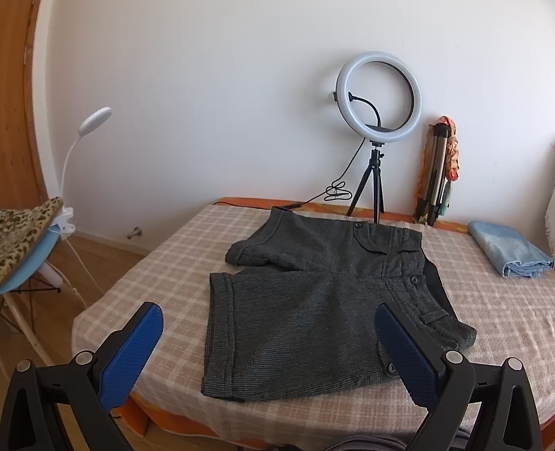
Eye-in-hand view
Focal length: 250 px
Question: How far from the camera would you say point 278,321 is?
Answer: Roughly 33.6 cm

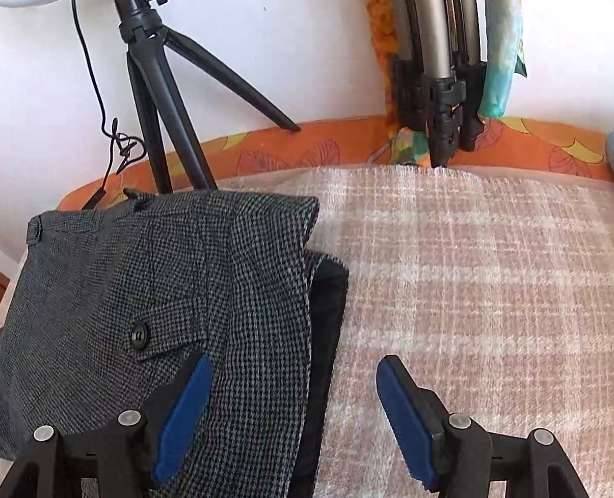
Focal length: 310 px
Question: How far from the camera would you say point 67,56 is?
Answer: Roughly 23.9 cm

